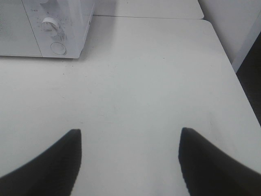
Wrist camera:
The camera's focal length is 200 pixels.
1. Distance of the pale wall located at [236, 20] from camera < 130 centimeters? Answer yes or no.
yes
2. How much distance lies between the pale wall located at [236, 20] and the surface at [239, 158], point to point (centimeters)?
38.7 centimeters
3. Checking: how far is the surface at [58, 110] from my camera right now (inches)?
16.9 inches
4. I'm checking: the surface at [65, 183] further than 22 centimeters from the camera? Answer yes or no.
no
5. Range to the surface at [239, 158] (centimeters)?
37.2 centimeters
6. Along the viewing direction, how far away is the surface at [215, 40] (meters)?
0.617 meters
